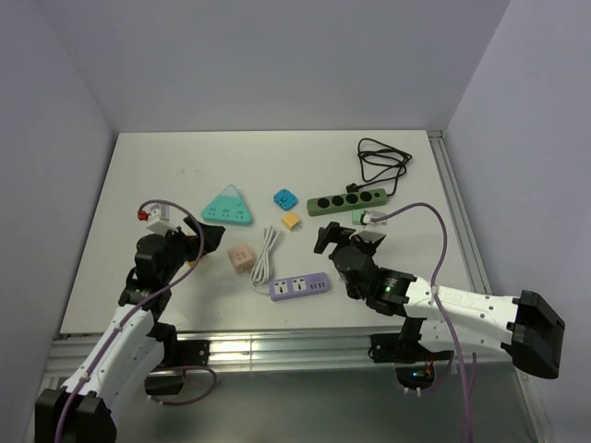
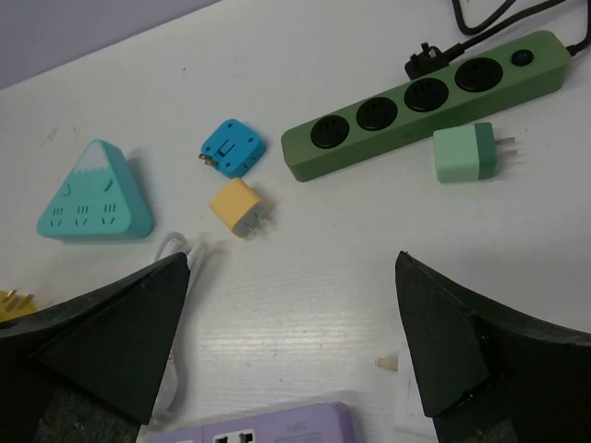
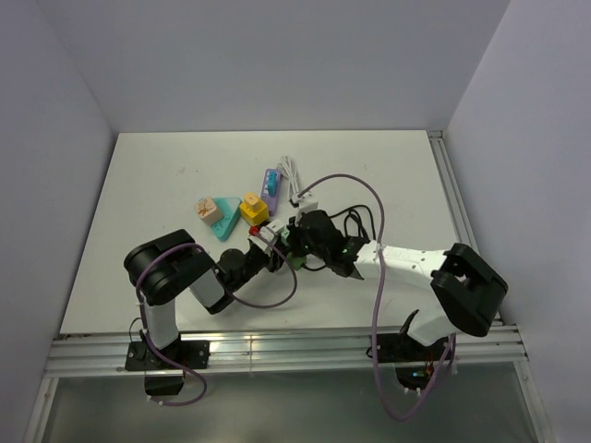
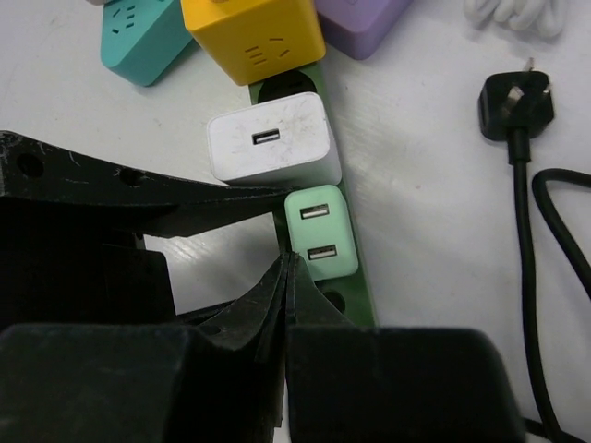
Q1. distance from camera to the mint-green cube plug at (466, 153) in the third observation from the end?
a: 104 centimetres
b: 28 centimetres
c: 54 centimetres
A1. b

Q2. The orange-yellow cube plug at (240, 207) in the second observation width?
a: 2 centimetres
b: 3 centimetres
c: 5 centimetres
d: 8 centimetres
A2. c

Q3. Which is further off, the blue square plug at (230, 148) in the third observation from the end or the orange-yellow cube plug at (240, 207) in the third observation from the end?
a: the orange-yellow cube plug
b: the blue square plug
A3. b

